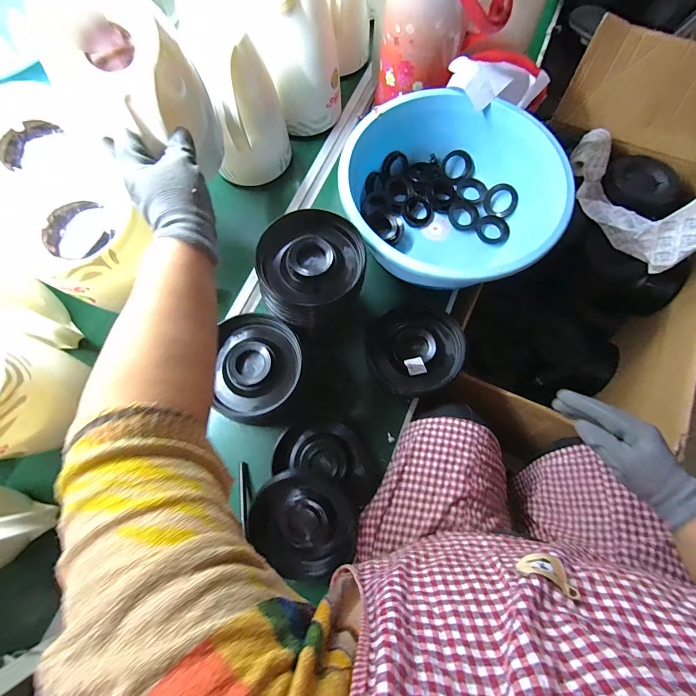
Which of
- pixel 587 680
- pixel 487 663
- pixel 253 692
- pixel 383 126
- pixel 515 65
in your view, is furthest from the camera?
pixel 515 65

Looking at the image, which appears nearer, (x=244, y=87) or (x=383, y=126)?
(x=244, y=87)

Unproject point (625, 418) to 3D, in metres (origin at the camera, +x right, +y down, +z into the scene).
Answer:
(0.322, 0.082, 0.385)

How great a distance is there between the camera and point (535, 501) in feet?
1.789

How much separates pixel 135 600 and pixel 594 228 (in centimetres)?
94.7

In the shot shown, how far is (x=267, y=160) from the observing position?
2.174ft

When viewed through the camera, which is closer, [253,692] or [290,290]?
[253,692]

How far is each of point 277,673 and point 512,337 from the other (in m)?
0.824

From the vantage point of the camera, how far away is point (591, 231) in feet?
2.420

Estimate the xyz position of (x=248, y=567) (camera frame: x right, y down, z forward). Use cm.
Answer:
(-6.0, 13.2, 20.0)

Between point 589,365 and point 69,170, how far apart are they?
1.127 m

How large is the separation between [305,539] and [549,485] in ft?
1.312

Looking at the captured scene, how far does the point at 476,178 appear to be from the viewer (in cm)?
68.8

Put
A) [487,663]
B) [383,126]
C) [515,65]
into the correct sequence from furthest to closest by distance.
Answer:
[515,65]
[383,126]
[487,663]

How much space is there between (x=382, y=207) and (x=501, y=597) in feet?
2.019

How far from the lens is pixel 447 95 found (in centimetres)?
57.2

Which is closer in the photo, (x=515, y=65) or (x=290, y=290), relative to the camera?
(x=290, y=290)

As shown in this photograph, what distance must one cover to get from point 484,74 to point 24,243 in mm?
769

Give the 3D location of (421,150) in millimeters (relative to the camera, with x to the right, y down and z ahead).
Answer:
(147, -397, 667)

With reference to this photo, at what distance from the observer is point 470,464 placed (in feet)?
1.526

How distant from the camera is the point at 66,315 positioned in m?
0.597

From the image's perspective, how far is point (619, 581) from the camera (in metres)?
0.261

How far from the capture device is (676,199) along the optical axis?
77.6cm
